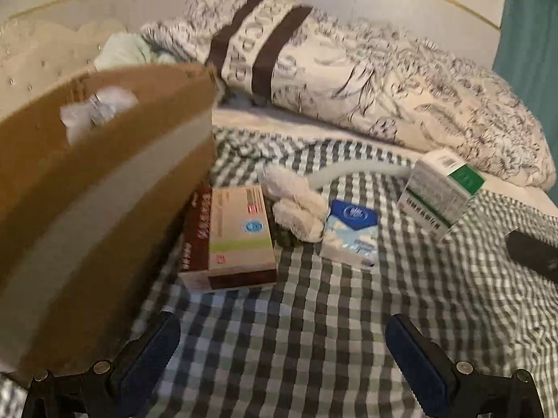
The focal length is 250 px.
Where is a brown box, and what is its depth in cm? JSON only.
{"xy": [230, 237], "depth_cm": 19.5}
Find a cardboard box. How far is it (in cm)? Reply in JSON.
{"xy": [68, 209], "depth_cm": 8.4}
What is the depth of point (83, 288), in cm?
10.3
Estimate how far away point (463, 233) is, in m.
0.273
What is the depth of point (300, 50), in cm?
33.4
